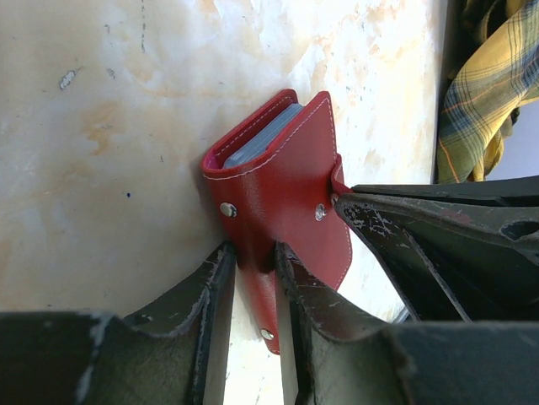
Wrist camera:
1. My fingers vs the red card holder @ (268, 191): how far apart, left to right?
right 0.6cm
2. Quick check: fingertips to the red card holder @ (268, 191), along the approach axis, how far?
0.9cm
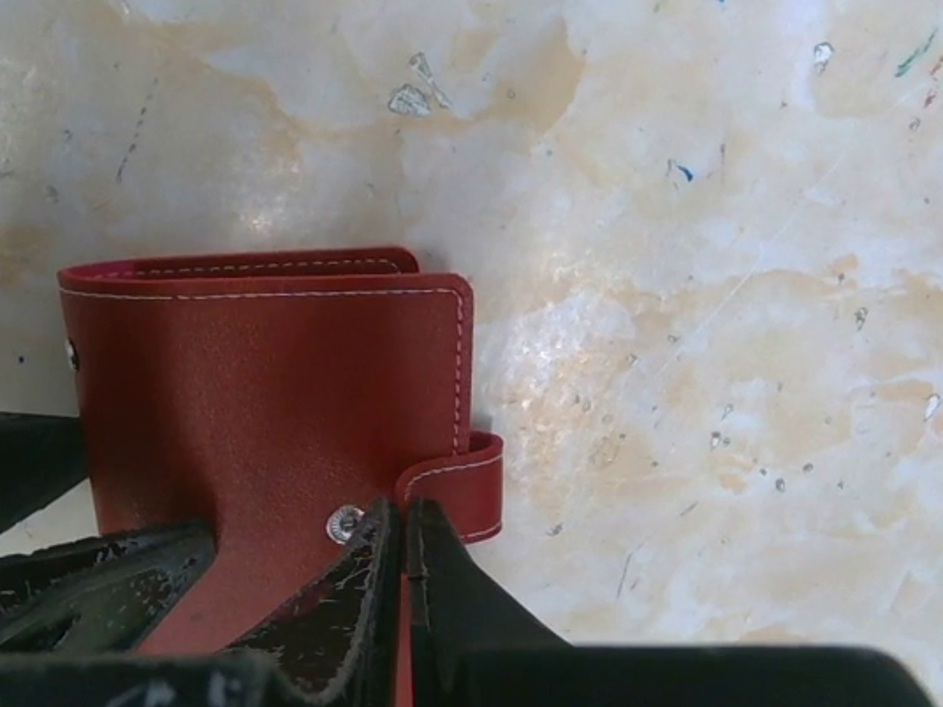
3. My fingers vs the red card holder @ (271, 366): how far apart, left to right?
left 2.5cm
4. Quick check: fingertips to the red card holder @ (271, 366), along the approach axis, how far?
1.6cm
